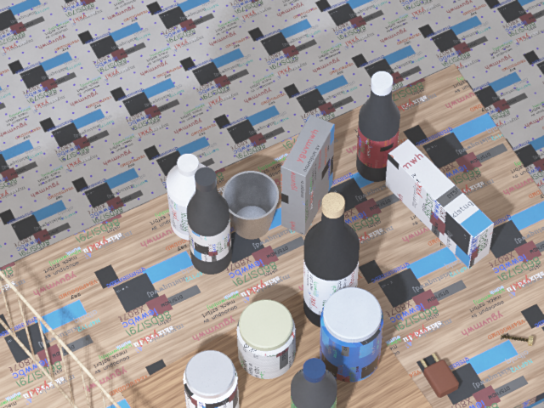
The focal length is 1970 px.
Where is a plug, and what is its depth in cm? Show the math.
Location: (440, 377)
Edges: (431, 363), (450, 393)
Size in the image = √((450 - 431)² + (393 - 363)²) = 36 px
Actual size ≈ 4.9 cm
Depth = focal length × actual size / size in the image = 1970 × 4.9 / 36 = 268.1 cm
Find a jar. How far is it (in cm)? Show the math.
Location: (266, 339)
Edges: (237, 339), (294, 339)
Size in the image = 294 - 237 = 57 px
Actual size ≈ 7.9 cm
Depth = focal length × actual size / size in the image = 1970 × 7.9 / 57 = 273.0 cm
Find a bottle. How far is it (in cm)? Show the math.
Location: (329, 257)
Edges: (303, 259), (358, 259)
Size in the image = 358 - 303 = 55 px
Actual size ≈ 7.4 cm
Depth = focal length × actual size / size in the image = 1970 × 7.4 / 55 = 265.1 cm
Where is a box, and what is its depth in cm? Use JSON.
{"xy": [307, 174], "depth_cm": 276.4}
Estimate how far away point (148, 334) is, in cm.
283.0
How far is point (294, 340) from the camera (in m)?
2.749
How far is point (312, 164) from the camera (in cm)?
276.9
